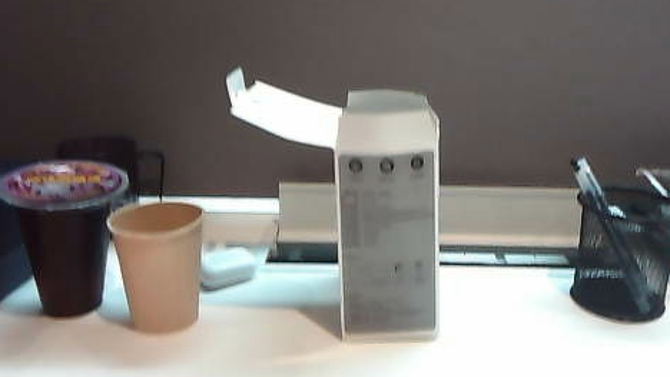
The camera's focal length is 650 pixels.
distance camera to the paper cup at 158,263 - 50.9 centimeters
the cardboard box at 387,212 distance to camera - 49.5 centimeters
